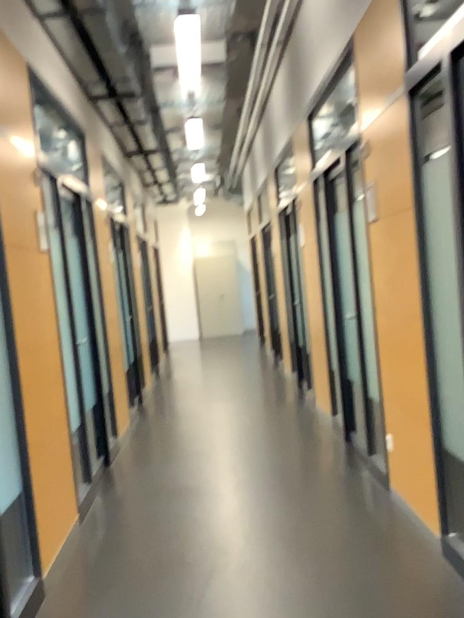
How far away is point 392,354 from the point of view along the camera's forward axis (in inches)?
172

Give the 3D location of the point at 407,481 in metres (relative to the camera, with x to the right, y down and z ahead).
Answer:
(0.91, 0.89, 4.32)

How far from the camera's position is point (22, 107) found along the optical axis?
4.39 m

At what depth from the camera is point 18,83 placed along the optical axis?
4400mm

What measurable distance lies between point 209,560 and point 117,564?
1.51 feet

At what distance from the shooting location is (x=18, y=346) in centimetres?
381

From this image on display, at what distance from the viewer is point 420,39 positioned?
13.2 ft

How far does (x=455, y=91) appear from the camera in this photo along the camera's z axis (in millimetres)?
3010

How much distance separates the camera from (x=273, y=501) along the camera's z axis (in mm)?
4859

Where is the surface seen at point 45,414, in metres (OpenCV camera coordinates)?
(-0.90, 0.51, 4.08)

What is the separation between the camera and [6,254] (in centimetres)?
380

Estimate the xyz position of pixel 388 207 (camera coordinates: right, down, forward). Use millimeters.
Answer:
(780, -508, 4229)

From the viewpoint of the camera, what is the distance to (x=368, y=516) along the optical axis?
14.5 feet
